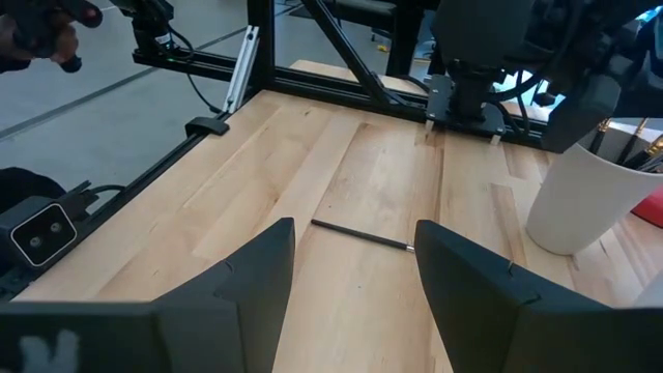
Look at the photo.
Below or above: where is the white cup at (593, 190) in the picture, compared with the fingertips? above
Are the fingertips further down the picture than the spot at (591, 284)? no
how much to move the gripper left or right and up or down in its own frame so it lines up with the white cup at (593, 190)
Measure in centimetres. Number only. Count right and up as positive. (+23, -5)
